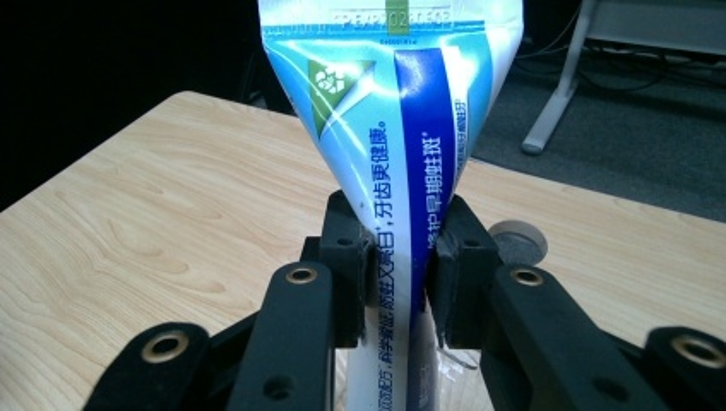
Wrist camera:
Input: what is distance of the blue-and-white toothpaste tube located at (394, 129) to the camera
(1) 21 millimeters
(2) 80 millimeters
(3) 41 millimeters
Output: (2) 80 millimeters
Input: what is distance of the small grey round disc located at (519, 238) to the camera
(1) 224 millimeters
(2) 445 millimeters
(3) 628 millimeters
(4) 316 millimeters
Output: (4) 316 millimeters
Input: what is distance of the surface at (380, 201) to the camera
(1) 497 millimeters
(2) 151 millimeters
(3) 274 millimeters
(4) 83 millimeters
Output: (4) 83 millimeters
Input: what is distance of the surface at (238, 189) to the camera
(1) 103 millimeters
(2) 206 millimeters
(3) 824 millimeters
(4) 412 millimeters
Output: (4) 412 millimeters
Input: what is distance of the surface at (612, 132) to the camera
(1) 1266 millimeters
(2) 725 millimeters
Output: (1) 1266 millimeters
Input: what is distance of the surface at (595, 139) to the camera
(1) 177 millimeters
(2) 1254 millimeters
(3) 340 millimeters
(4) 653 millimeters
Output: (2) 1254 millimeters
